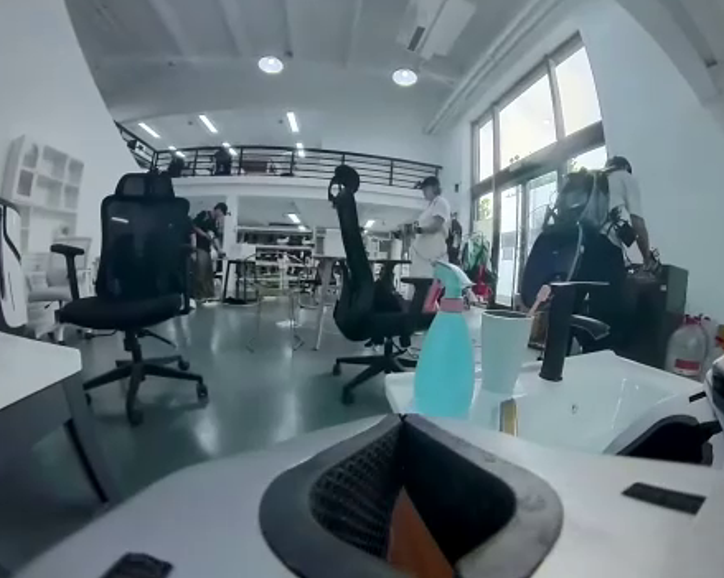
In camera coordinates, the spot at (365, 83) has a depth of 5.14 meters.
In this photo, of the spot at (403, 170) and the spot at (545, 93), the one closer to the camera is the spot at (545, 93).
The distance between the lens and the spot at (253, 368) is 1.56 meters.
The spot at (216, 116) has a depth from the camera of 5.48 meters.
The depth of the spot at (310, 97) is 5.31 meters.
Relative to the camera, the spot at (451, 122) sits at a depth of 5.33 meters.
